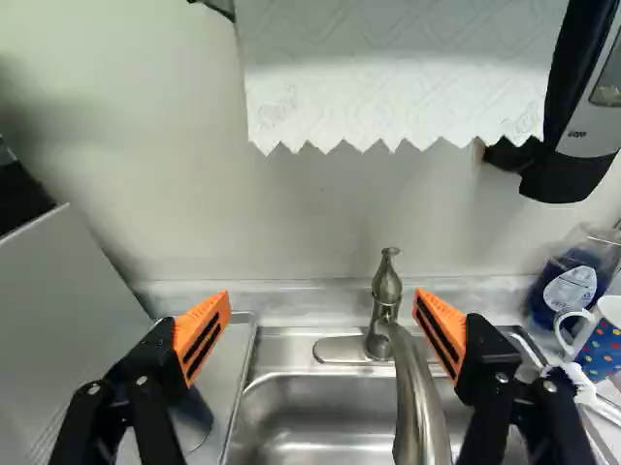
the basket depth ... not in view
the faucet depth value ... 35.7 centimetres
